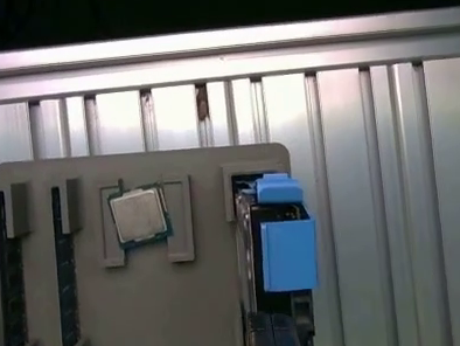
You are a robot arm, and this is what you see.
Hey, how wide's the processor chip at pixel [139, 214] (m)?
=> 0.034 m.
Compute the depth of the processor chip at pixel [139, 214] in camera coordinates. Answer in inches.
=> 12.2 in.
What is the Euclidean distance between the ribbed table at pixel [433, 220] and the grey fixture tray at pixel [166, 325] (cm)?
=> 20.6 cm.
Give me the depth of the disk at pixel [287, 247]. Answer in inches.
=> 6.8 in.
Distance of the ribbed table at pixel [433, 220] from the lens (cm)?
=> 33.6 cm.
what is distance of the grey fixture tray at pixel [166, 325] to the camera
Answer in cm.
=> 32.2 cm.
